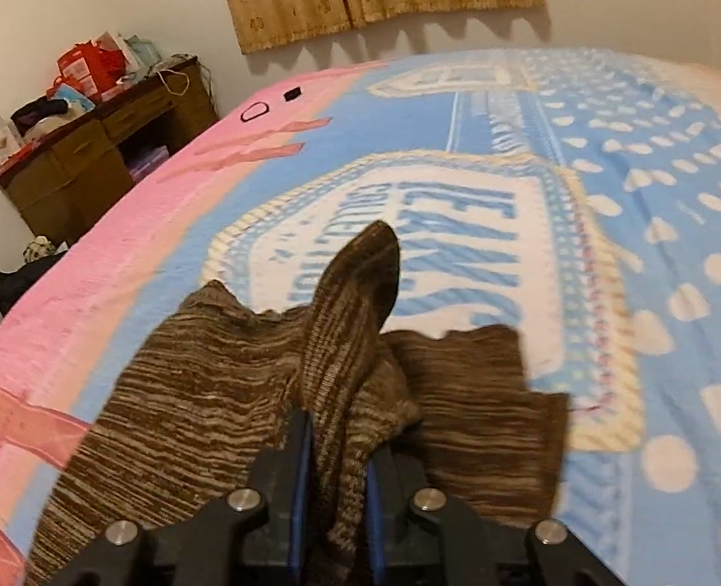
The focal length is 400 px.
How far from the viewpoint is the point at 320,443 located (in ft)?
0.339

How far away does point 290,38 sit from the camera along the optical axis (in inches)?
68.41

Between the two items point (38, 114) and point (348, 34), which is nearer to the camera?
point (38, 114)

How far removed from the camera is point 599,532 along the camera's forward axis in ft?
0.404

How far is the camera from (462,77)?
68.7 centimetres

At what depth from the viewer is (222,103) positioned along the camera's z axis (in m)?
2.149

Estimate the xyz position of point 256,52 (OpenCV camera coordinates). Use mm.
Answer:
(-540, -1346, 1878)

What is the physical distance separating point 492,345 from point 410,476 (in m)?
0.126

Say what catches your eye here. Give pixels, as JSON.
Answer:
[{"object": "garment", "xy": [227, 400]}]

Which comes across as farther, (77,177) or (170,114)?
(170,114)

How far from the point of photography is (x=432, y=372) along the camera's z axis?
18.9cm

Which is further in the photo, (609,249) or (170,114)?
(170,114)

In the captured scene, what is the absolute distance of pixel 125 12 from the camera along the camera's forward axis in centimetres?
170.5

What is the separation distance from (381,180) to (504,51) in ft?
2.738

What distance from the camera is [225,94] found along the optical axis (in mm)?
2105

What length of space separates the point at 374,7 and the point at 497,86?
1.358 meters

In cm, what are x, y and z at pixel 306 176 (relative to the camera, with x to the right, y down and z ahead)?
(-6.1, -13.5, 44.8)

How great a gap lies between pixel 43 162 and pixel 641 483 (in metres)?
1.913
